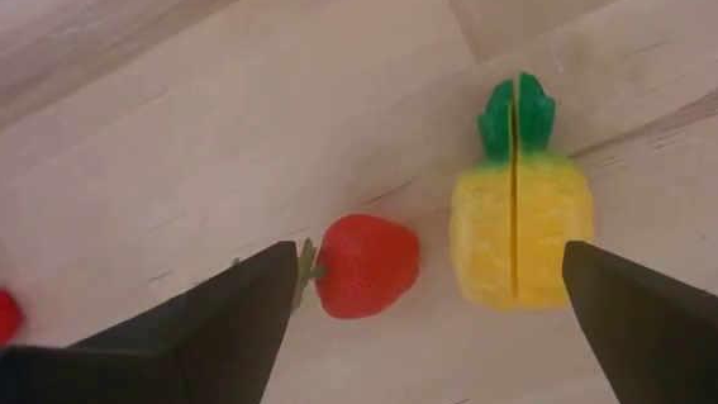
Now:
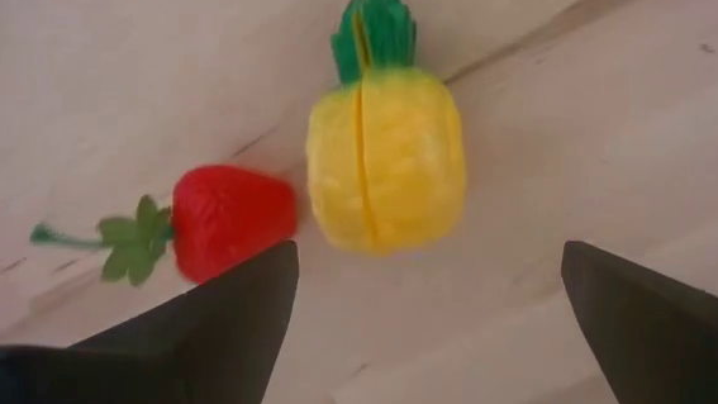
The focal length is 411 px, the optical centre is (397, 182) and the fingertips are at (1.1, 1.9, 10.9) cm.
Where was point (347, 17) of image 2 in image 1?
[500, 105]
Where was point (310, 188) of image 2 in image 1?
[457, 248]
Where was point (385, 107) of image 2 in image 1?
[537, 189]
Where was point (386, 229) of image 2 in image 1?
[526, 293]
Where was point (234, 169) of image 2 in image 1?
[377, 219]
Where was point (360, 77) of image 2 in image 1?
[512, 160]
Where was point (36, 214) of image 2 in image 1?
[188, 237]
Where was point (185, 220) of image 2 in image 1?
[337, 262]
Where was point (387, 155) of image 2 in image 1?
[537, 230]
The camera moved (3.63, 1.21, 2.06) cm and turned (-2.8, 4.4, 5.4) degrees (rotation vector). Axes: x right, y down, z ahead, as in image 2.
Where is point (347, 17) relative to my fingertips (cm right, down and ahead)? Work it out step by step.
Same point in image 1: (500, 105)
Lens distortion: small
Without the rotation = (500, 105) rotated by (2.8, -4.4, -5.4) degrees = (459, 78)
Disparity in x = 459 - 347 = 112 px
Pixels from centre = 459 - 397 = 62 px
Depth = (focal length * move right - pixels from centre * move ahead) / disparity = (411 * 3.63 - 62 * 2.06) / 112 = (1491.93 - 127.72) / 112 = 1364.21 / 112 = 12.2 cm
Right of the camera = (x - centre x) * depth / focal length = (347 - 397) * 12.2 / 411 = -1.5 cm
Down from the camera = (y - centre y) * depth / focal length = (17 - 182) * 12.2 / 411 = -4.9 cm
From the fingertips = (right, down, depth) - fingertips = (-1.5, -4.9, 12.2) - (1.1, 1.9, 10.9) = (-2.6, -6.8, 1.3) cm
If I closed now, would that point be between the fingertips? no
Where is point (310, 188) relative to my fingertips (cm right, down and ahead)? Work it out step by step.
Same point in image 1: (457, 248)
Lens distortion: small
Without the rotation = (457, 248) rotated by (2.8, -4.4, -5.4) degrees = (430, 223)
Disparity in x = 430 - 310 = 120 px
Pixels from centre = 430 - 397 = 33 px
Depth = (focal length * move right - pixels from centre * move ahead) / disparity = (411 * 3.63 - 33 * 2.06) / 120 = (1491.93 - 67.98) / 120 = 1423.95 / 120 = 11.9 cm
Right of the camera = (x - centre x) * depth / focal length = (310 - 397) * 11.9 / 411 = -2.5 cm
Down from the camera = (y - centre y) * depth / focal length = (188 - 182) * 11.9 / 411 = 0.2 cm
From the fingertips = (right, down, depth) - fingertips = (-2.5, 0.2, 11.9) - (1.1, 1.9, 10.9) = (-3.6, -1.7, 1.0) cm
If I closed now, would that point be between the fingertips? maybe
